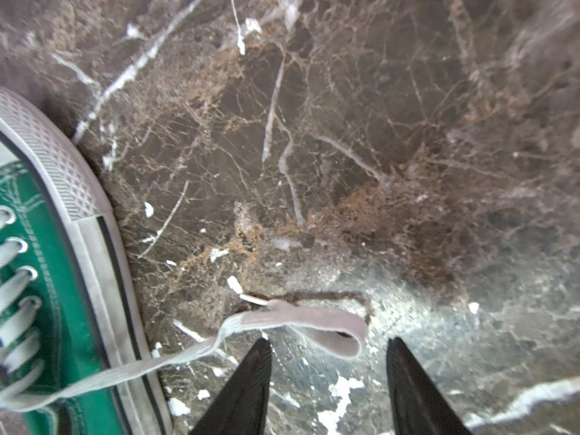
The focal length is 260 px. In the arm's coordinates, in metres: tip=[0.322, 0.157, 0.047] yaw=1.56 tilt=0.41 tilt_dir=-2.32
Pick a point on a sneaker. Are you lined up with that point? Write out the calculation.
Sneaker: at (65, 365)
Going straight down, the gripper lands at: (347, 299)
Gap right in the picture ≈ -0.163 m
Gap up in the picture ≈ -0.050 m
Picture right, in the arm's axes = (cos(yaw), sin(yaw)) = (cos(1.56), sin(1.56)) = (0.011, 1.000)
Picture up, in the arm's axes = (-sin(yaw), cos(yaw)) = (-1.000, 0.011)
Move = gap right * picture right + gap up * picture up = -0.163 * (0.011, 1.000) + (-0.050) * (-1.000, 0.011) = (0.048, -0.164) m
Goal = tip + move = (0.322, 0.157) + (0.048, -0.164) = (0.370, -0.007) m
Length of the move = sqrt(0.048^2 + (-0.164)^2) = 0.171 m
Lined up (within 0.02 m)? 0.171 >= 0.02, so no
